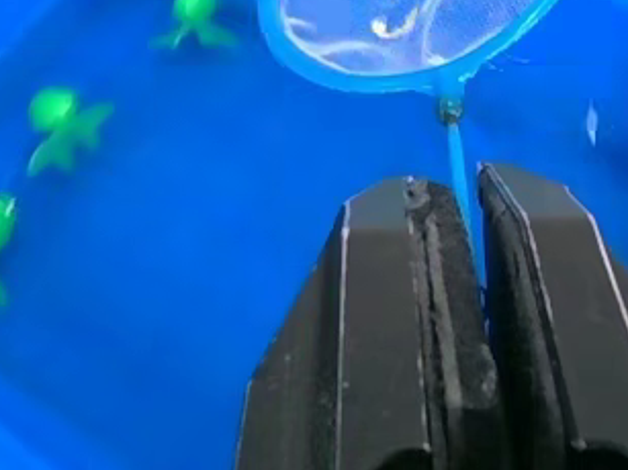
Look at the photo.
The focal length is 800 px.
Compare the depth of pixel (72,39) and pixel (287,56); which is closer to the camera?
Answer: pixel (287,56)
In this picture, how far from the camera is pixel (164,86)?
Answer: 32.8 centimetres
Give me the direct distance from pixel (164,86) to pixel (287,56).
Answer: 17.0 centimetres
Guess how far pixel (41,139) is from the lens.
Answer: 32.8 centimetres
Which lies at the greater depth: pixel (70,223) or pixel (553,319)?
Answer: pixel (70,223)
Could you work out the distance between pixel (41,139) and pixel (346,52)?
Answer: 20.1 centimetres
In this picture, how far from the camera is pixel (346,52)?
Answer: 16.2 centimetres
